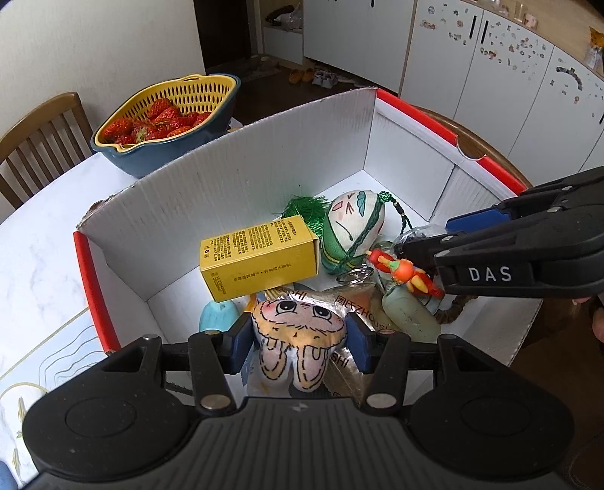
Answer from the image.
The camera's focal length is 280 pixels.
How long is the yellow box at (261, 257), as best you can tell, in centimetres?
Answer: 7 centimetres.
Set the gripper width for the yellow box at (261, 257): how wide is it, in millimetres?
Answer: 40 millimetres.
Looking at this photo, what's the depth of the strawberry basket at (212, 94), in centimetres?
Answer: 34 centimetres.
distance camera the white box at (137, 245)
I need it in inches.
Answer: 7 inches.
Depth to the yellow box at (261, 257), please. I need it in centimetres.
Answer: 16 centimetres.
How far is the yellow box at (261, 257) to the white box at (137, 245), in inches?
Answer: 4 inches.
